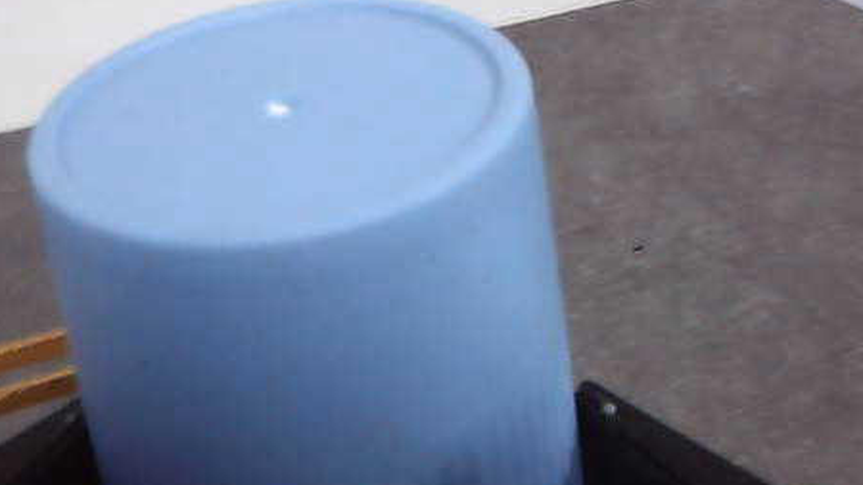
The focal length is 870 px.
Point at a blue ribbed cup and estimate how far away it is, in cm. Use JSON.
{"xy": [292, 190], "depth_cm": 8.5}
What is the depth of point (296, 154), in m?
0.090
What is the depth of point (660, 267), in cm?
49.4
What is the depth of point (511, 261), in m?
0.093
